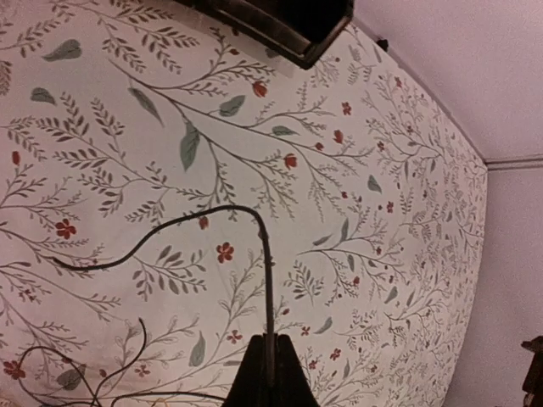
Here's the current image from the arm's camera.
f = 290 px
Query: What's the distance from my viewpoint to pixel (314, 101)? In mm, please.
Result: That's 291 mm.
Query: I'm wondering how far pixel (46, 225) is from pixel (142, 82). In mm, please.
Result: That's roughly 129 mm.
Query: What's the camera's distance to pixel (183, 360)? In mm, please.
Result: About 212 mm from the camera.
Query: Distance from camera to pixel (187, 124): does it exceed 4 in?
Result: Yes
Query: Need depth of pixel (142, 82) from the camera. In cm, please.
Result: Around 19.8 cm.
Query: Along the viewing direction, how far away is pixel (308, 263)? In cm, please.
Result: The camera is 28.4 cm from pixel (308, 263).
